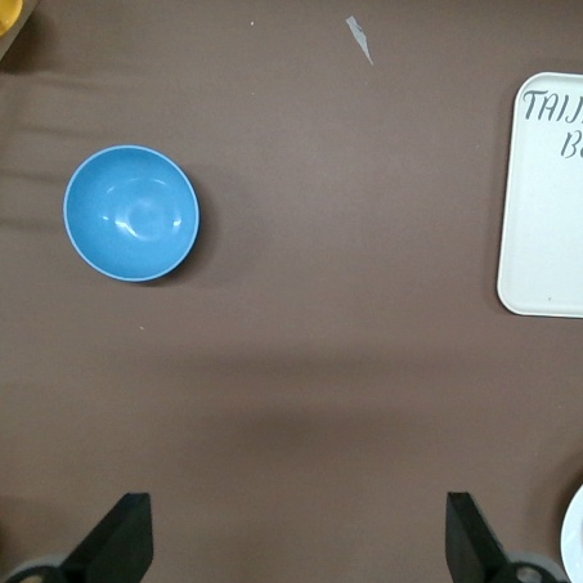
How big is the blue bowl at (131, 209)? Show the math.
Physical size: about 13.5 cm
Edge pixels: (81, 164), (180, 262)
Apparent size = sqrt((180 - 81)^2 + (262 - 164)^2) = 139 px
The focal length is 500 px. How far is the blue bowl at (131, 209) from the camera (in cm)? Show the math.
Depth = focal length * physical size / apparent size = 500 * 13.5 / 139 = 48.6 cm
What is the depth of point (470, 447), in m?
0.59
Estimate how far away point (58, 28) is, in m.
0.52
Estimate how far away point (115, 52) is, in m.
0.52
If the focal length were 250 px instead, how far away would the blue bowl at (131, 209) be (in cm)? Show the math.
Depth = focal length * physical size / apparent size = 250 * 13.5 / 139 = 24.3 cm
